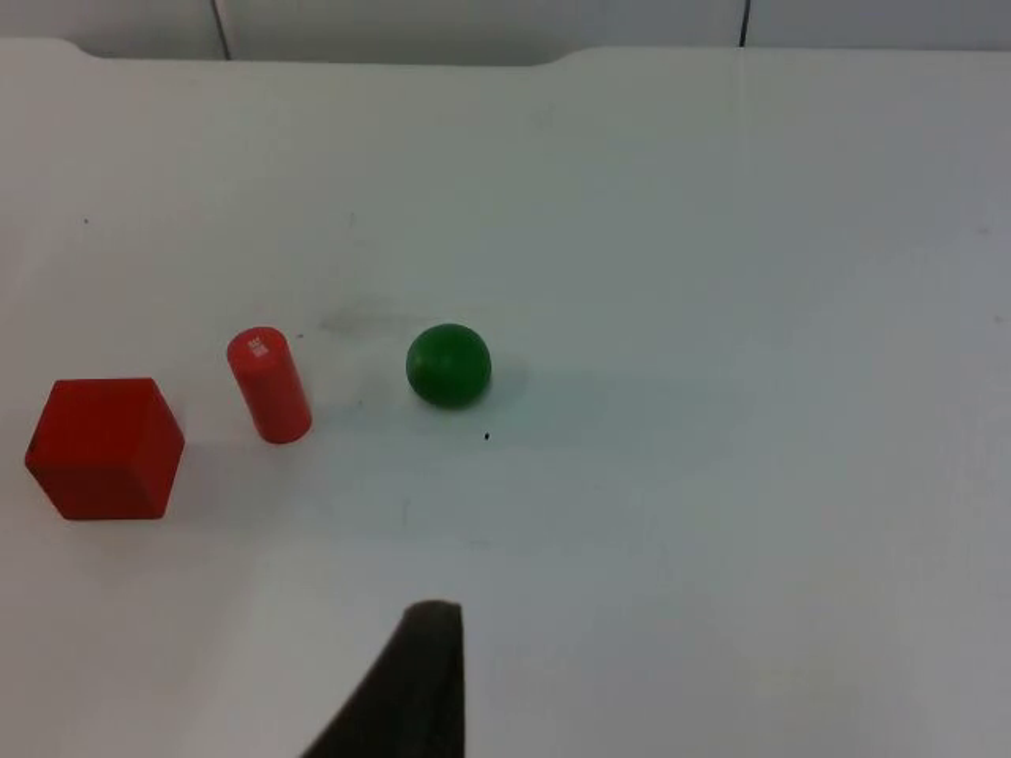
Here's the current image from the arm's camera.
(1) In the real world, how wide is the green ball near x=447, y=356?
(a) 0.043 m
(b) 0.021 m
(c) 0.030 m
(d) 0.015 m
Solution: (a) 0.043 m
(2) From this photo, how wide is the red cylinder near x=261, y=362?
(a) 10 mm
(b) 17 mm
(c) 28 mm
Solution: (c) 28 mm
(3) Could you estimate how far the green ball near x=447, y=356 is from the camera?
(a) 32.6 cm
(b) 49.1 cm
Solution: (b) 49.1 cm
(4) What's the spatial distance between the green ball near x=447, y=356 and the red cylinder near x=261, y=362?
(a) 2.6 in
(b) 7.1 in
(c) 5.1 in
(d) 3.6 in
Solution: (d) 3.6 in
